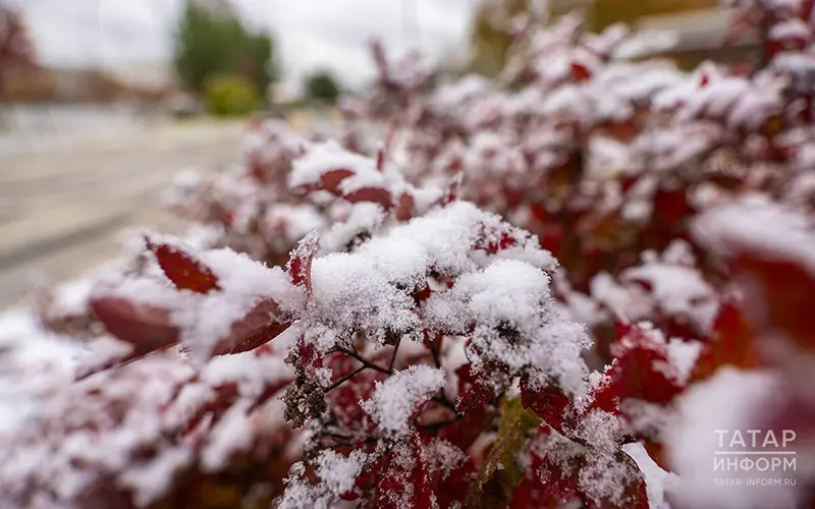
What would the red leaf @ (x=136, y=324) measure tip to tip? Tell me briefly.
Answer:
Probably 3.0 cm.
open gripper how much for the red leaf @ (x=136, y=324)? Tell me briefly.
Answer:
About 1.3 cm.
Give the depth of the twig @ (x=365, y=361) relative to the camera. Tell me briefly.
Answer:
Depth: 24.7 cm.
